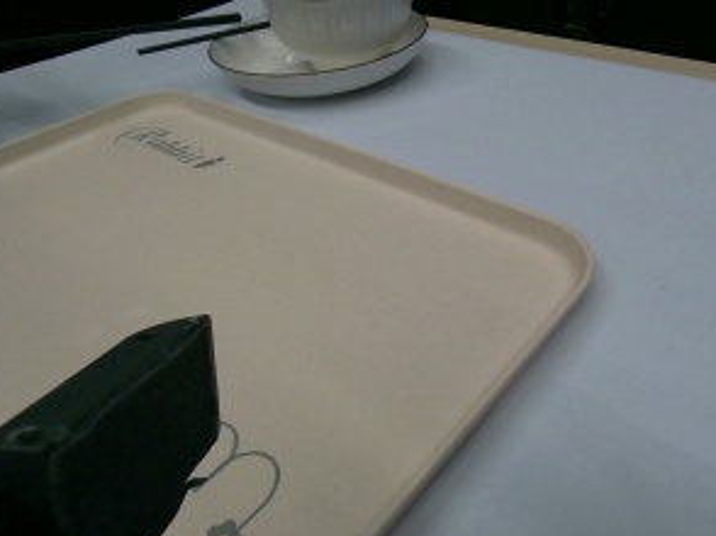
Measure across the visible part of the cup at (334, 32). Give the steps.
Real size ≈ 9.7 cm
Edge pixels: (273, 32), (398, 32)
Apparent size = 398 - 273 = 125 px
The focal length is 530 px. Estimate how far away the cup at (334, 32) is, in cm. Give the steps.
Depth = focal length * real size / apparent size = 530 * 9.7 / 125 = 41.1 cm
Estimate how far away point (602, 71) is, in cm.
40.4
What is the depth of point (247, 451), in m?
0.186
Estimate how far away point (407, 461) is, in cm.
17.9
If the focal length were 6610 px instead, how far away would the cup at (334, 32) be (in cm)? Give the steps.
Depth = focal length * real size / apparent size = 6610 * 9.7 / 125 = 512.9 cm
